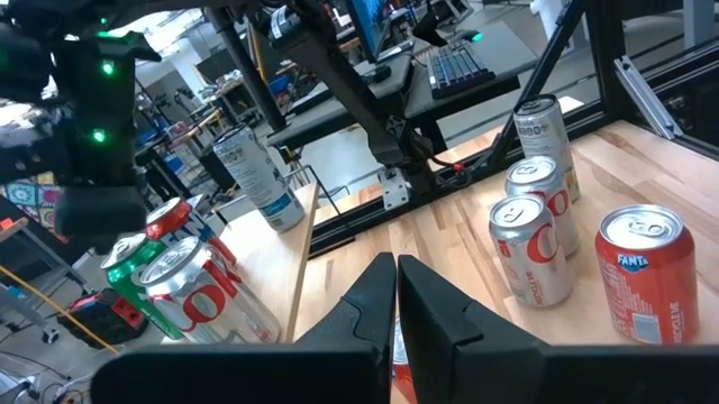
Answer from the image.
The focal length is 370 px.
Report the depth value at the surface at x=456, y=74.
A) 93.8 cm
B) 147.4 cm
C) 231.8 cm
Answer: A
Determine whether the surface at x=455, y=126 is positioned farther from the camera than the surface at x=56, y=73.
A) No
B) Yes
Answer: B
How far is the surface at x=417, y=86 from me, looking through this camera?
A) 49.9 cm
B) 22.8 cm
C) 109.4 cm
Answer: C
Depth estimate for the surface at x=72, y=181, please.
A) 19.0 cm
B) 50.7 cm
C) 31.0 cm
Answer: C
